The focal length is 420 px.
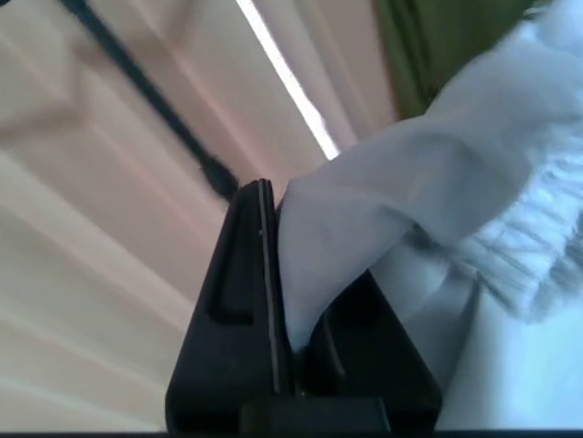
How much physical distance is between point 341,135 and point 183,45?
0.943ft

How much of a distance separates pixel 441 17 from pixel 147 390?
3.260 ft

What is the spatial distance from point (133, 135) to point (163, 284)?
309 millimetres

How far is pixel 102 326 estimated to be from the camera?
0.83 metres

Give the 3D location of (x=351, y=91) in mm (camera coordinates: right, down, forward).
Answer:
(97, -214, 718)

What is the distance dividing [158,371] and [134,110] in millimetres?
676

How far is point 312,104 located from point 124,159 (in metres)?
0.31

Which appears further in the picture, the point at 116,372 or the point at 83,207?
the point at 116,372

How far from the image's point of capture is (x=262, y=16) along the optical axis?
1.771 ft

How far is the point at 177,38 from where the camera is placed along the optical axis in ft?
1.84

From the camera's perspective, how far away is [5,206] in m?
0.60

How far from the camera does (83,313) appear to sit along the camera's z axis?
0.79 metres

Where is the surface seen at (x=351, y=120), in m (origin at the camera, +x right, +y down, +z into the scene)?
(0.098, -0.165, 0.724)

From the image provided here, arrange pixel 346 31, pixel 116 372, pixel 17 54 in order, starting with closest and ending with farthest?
pixel 17 54, pixel 346 31, pixel 116 372

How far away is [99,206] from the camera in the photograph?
643 mm

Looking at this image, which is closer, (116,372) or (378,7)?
(378,7)

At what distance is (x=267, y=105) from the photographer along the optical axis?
2.128ft

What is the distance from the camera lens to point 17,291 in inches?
27.02

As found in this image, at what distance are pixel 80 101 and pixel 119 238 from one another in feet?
0.77

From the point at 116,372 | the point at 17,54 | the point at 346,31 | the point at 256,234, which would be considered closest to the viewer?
the point at 256,234

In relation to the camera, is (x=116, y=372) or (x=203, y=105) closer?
(x=203, y=105)

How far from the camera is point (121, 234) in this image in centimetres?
68.5

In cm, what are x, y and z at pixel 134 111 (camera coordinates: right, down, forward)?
(-22.7, -15.4, 58.3)
